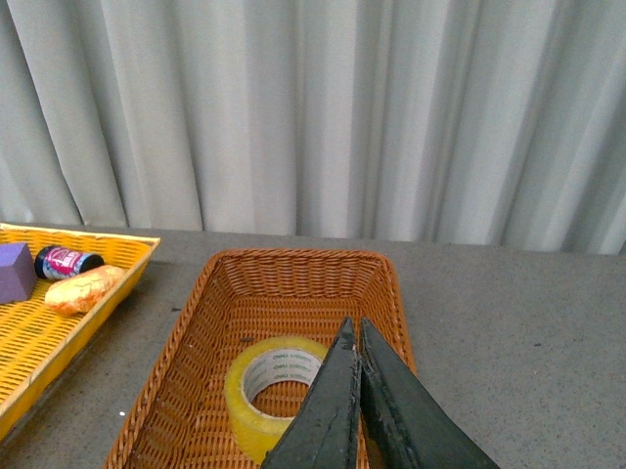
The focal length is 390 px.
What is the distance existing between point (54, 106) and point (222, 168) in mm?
267

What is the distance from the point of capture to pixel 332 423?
0.210 feet

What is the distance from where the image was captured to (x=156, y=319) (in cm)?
51.5

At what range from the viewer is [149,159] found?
64.4 centimetres

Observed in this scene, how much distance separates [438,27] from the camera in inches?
21.13

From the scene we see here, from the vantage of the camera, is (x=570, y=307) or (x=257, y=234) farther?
(x=257, y=234)

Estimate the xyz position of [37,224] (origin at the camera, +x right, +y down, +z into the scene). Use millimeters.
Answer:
(-525, -28, 734)

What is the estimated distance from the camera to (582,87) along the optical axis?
1.857ft

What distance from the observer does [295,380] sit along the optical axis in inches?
16.16

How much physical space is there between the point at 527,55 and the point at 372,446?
0.62m

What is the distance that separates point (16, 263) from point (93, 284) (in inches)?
4.83

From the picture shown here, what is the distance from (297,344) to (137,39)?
1.561 feet

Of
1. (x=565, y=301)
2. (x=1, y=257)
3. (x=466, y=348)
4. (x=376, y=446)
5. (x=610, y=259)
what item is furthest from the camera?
(x=610, y=259)

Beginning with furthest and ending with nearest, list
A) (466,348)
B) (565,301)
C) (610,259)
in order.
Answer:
(610,259)
(565,301)
(466,348)

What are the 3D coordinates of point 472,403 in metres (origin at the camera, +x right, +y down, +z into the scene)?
(0.168, 0.173, 0.407)

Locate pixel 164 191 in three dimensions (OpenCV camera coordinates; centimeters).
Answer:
(-26.1, -8.5, 68.3)

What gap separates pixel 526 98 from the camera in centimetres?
56.3

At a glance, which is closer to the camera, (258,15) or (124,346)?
(124,346)

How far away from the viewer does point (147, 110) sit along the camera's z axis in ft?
1.96

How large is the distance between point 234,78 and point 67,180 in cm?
35.3

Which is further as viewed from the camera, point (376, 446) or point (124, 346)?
point (124, 346)

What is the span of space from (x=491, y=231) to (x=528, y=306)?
17.9 centimetres

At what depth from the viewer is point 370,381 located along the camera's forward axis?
0.254 ft
